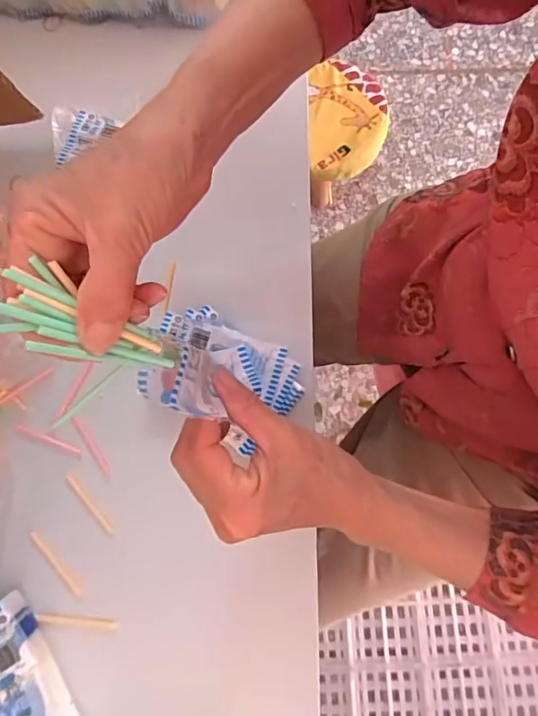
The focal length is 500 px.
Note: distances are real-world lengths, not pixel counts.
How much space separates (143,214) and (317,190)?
971mm

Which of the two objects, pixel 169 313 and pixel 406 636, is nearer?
pixel 169 313

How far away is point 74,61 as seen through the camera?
0.49 metres

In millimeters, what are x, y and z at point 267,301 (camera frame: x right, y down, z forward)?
(2, -56, 420)

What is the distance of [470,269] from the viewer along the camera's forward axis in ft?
1.26

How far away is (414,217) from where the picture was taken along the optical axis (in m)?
0.48

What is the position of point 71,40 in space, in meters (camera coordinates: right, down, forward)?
(-0.199, -0.331, 0.473)

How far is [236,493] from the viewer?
0.28m

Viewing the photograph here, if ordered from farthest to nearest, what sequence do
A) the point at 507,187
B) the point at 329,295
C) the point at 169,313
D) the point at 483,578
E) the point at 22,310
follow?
the point at 329,295 → the point at 169,313 → the point at 483,578 → the point at 507,187 → the point at 22,310

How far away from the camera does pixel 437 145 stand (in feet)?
3.64

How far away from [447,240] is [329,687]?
601mm

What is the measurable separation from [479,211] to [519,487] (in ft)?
0.87

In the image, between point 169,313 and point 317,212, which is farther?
point 317,212

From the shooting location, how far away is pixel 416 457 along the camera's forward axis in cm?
55.4

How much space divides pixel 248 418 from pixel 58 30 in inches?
17.45

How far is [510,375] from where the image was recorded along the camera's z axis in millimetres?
364

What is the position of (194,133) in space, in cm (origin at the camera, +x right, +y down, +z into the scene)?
(-3.4, -11.1, 22.5)

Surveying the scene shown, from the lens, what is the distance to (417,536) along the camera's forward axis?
0.31 meters

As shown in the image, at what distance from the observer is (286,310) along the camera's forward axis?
0.42m

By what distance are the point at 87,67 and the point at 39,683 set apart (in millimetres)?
539

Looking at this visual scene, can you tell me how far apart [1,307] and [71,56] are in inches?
16.42

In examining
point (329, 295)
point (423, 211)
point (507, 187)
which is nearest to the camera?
point (507, 187)

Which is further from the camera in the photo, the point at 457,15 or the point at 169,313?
the point at 169,313
